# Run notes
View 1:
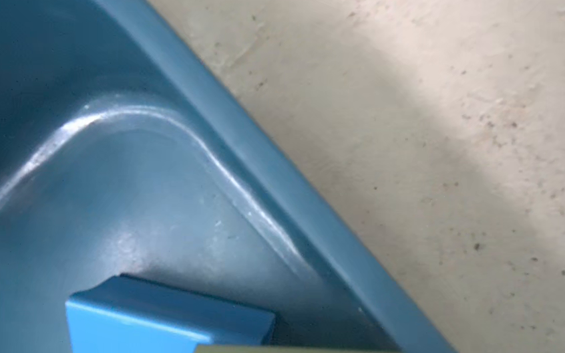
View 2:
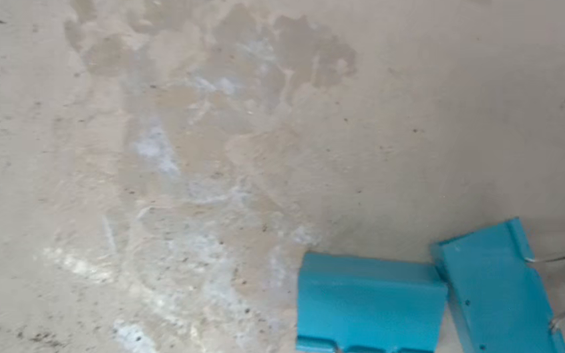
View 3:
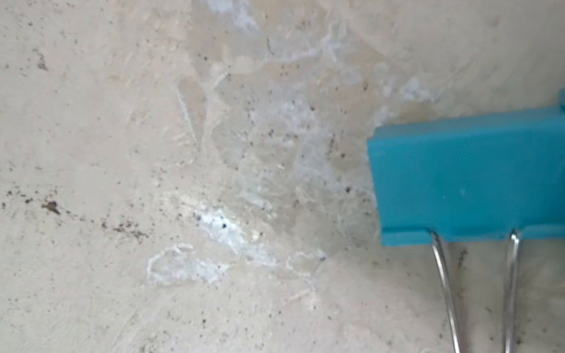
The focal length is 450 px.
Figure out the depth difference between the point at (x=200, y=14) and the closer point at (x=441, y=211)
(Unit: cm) 4.1
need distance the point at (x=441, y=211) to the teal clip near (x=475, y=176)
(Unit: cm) 1.2
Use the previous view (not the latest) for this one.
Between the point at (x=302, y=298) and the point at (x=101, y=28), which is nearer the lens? point at (x=302, y=298)
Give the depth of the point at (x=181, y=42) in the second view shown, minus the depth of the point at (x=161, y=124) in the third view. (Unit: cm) 3.0
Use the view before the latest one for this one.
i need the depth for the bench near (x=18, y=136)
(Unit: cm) 19.8
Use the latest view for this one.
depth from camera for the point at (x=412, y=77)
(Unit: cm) 13.5
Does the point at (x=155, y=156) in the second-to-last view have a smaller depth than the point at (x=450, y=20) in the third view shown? No
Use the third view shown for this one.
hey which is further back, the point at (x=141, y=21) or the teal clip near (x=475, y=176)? point at (x=141, y=21)
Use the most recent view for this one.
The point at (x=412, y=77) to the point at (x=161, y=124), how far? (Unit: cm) 8.8
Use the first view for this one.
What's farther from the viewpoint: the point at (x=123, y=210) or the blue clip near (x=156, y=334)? point at (x=123, y=210)
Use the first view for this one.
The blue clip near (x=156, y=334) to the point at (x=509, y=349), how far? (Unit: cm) 9.7
